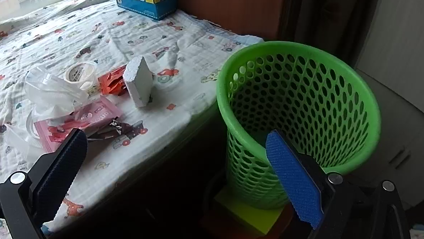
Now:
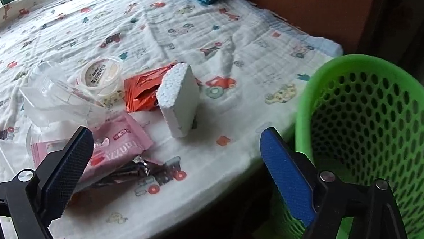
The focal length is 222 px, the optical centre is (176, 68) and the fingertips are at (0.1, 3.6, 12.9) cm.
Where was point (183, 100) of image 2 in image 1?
[141, 79]
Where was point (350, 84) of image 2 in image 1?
[269, 64]
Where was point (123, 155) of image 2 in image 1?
[103, 120]
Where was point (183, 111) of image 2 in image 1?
[141, 88]
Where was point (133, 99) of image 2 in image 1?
[106, 87]
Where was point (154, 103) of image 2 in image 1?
[121, 87]
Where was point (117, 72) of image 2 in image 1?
[92, 71]
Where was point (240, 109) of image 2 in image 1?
[182, 87]
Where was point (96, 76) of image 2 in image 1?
[76, 76]
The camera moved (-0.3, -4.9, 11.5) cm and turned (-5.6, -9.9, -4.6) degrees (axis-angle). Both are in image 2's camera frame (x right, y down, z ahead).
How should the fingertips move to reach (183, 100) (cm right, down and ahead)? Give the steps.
Same point in image 1: (141, 79)
Lens distortion: small
Corrected for the turn = (141, 79) rotated by (5.6, 9.9, 4.6) degrees = (180, 56)
Shift in y = 56 - 100 = -44 px
Pixels from centre = 56 - 68 = -12 px
Depth = (focal length * move down - pixels from centre * move ahead) / shift = (222 * (-4.9) - (-12) * 11.5) / (-44) = (-1087.8 - (-138)) / (-44) = -949.8 / (-44) = 21.6 cm
Right of the camera = (x - centre x) * depth / focal length = (183 - 176) * 21.6 / 222 = 0.7 cm
Down from the camera = (y - centre y) * depth / focal length = (100 - 68) * 21.6 / 222 = 3.1 cm
From the fingertips = (right, down, depth) - fingertips = (0.7, 3.1, 21.6) - (0.1, 3.6, 12.9) = (0.6, -0.5, 8.7) cm
Would closing now pinch that exact spot? no
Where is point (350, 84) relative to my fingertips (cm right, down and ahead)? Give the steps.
Same point in image 1: (269, 64)
Lens distortion: too large to triangulate
Estimated depth ≈ 23.9 cm
Right of the camera ≈ 24.1 cm
Down from the camera ≈ 2.3 cm
From the fingertips = (right, down, depth) - fingertips = (24.1, 2.3, 23.9) - (0.1, 3.6, 12.9) = (24.0, -1.3, 11.0) cm
Would closing now pinch that exact spot? no
